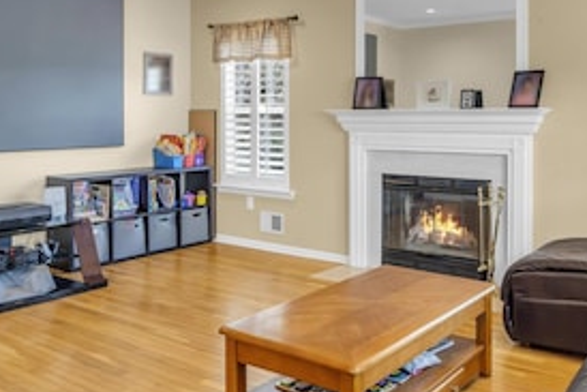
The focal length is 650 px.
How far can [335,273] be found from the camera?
5.16 m

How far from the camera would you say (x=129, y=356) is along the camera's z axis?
3.59 metres

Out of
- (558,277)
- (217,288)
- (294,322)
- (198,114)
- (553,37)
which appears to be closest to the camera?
(294,322)

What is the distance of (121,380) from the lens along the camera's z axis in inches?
130

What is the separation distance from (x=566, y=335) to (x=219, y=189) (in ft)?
12.4

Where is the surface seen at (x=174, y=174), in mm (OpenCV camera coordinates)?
(-1066, -220, 6073)

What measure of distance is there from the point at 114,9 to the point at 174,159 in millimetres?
1429

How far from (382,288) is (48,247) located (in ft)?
10.9

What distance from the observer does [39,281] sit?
15.4 ft

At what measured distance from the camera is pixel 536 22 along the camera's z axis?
414 cm

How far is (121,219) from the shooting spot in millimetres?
5633

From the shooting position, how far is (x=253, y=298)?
4.52 meters

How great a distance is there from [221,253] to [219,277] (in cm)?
82

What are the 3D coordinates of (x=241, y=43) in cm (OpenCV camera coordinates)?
(-47, -141, 589)

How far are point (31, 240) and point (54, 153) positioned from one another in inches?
28.2

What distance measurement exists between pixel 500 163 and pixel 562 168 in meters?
0.43

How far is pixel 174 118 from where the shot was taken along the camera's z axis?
21.0 ft

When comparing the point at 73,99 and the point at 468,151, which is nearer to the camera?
the point at 468,151

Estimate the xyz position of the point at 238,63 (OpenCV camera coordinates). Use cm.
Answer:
(-50, -127, 608)

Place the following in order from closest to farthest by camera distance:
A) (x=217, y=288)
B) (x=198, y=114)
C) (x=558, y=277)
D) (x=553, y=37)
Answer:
1. (x=558, y=277)
2. (x=553, y=37)
3. (x=217, y=288)
4. (x=198, y=114)

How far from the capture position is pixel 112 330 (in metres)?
3.99

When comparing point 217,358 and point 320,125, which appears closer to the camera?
point 217,358

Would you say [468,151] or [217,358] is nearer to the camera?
[217,358]
